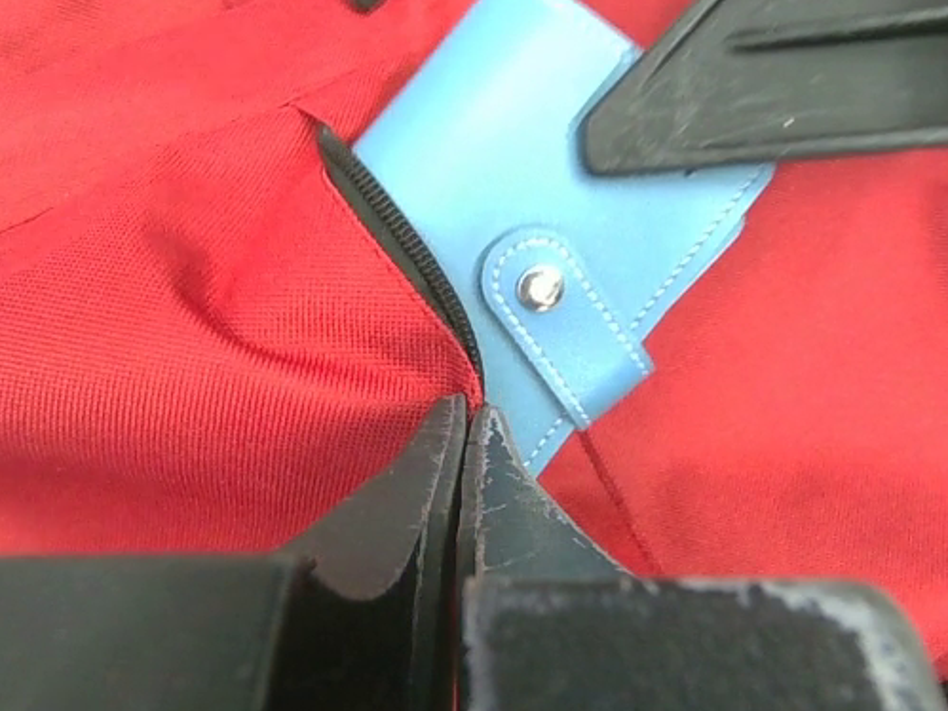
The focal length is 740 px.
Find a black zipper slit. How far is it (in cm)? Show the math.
Position in the image: (394, 236)
Opposite edges: (318, 131), (477, 346)
Span in pixels = √((477 - 318)² + (346 - 131)²) = 267 px
Actual span ≈ 5.8 cm
Depth = focal length · actual span / span in pixels = 740 · 5.8 / 267 = 16.1 cm
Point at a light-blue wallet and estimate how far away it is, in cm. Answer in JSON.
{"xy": [517, 160], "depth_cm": 16.2}
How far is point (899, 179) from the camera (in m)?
0.212
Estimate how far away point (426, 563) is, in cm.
7.8
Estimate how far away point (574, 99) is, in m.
0.161
